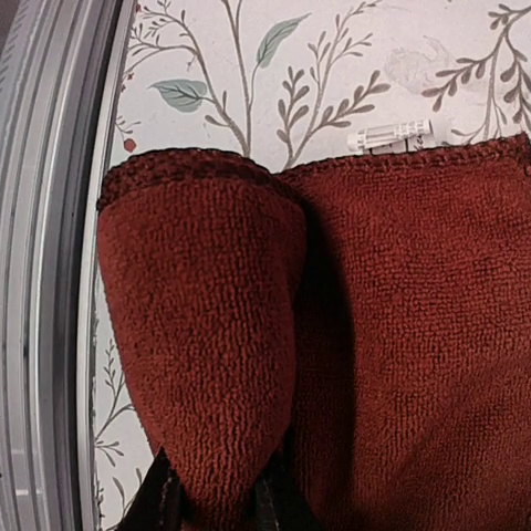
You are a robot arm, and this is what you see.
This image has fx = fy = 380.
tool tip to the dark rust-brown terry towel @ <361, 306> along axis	1.8cm.
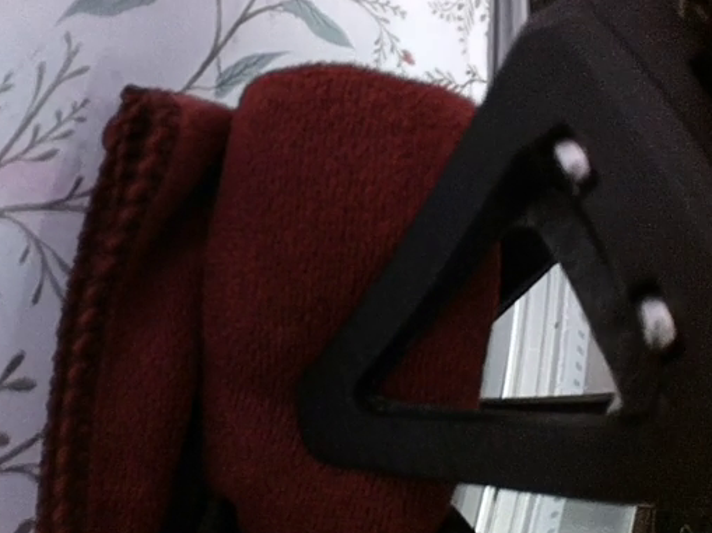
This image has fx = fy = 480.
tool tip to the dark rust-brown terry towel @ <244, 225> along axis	1.4cm.
